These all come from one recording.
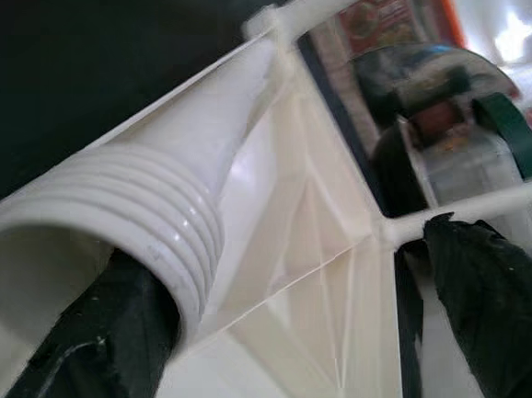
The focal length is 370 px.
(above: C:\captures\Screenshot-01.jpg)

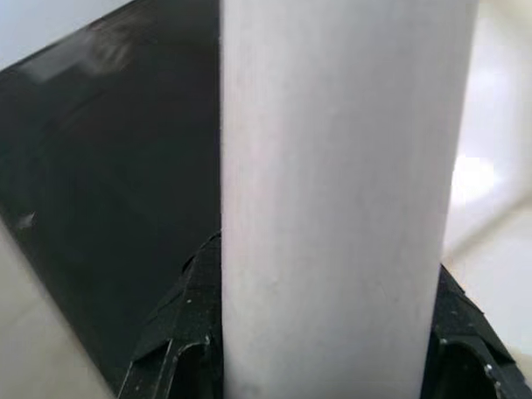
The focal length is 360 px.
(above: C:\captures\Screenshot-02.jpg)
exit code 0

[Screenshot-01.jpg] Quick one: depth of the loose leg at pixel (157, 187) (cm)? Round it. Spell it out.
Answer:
eight centimetres
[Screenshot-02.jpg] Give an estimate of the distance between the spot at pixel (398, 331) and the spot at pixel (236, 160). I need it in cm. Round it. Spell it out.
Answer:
four centimetres
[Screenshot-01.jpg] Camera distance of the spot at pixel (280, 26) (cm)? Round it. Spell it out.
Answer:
thirty-nine centimetres
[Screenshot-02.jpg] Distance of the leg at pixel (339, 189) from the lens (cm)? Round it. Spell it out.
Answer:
five centimetres
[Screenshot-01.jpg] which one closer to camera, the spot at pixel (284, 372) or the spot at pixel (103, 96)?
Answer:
the spot at pixel (103, 96)
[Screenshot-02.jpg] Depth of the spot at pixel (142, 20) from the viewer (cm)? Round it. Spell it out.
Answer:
forty-seven centimetres
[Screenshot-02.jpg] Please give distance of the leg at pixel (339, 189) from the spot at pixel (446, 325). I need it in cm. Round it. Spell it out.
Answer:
three centimetres
